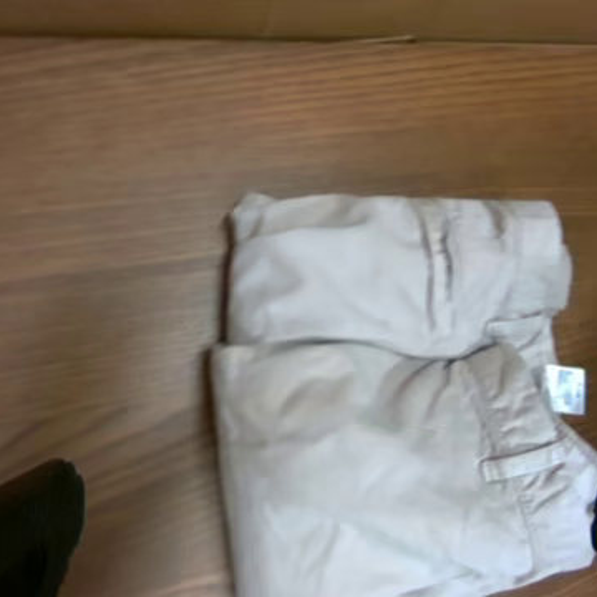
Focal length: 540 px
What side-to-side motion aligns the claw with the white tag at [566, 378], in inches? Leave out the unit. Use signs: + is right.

+7.5

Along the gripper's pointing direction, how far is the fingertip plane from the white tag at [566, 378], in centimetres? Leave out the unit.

31.0

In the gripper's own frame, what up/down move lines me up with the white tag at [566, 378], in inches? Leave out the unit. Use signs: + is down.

+7.4

